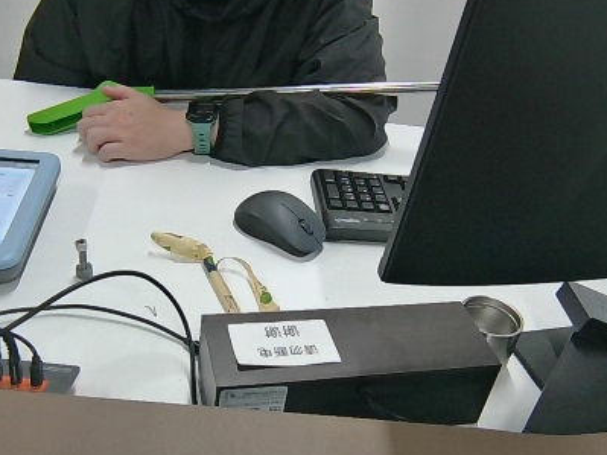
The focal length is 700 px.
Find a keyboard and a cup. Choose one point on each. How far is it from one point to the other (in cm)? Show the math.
Keyboard: pixel (356, 203), depth ≈ 81.8 cm
Cup: pixel (498, 320), depth ≈ 63.5 cm
Offset across the image ≈ 16.8 cm
Depth offset = 81.8 − 63.5 = 18.3 cm
Straight-line distance = √(offset across the image² + depth offset²) = √(16.8² + 18.3²) = 24.8 cm
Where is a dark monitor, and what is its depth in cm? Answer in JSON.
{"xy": [603, 76], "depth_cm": 41.4}
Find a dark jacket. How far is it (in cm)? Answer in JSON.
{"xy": [116, 19], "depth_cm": 94.8}
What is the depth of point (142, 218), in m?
0.770
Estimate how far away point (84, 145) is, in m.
0.881
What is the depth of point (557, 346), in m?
0.671
